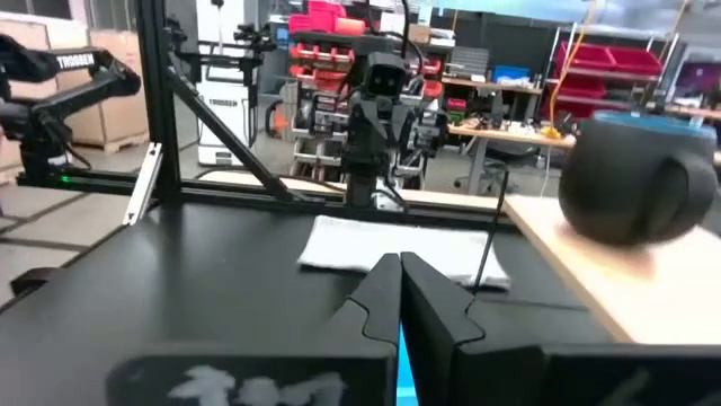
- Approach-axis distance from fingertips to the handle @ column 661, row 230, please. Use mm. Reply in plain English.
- The forward offset of the handle @ column 661, row 230 from the gripper's fingertips along the gripper's pointing direction is 157 mm.
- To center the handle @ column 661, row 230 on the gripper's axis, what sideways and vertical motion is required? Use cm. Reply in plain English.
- To line the gripper up with the handle @ column 661, row 230 in its own frame, it should move 22.0 cm to the right and 6.0 cm down.
